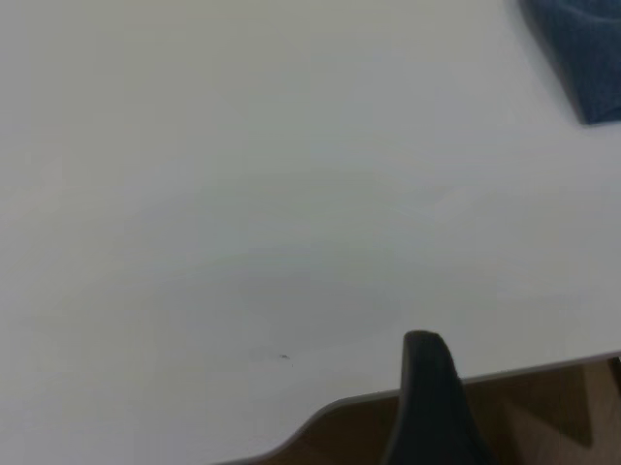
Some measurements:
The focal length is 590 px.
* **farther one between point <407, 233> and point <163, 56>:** point <163, 56>
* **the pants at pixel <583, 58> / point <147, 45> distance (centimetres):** 38
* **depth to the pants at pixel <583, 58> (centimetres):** 52
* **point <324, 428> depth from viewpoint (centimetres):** 37
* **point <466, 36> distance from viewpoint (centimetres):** 56
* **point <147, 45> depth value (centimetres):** 53
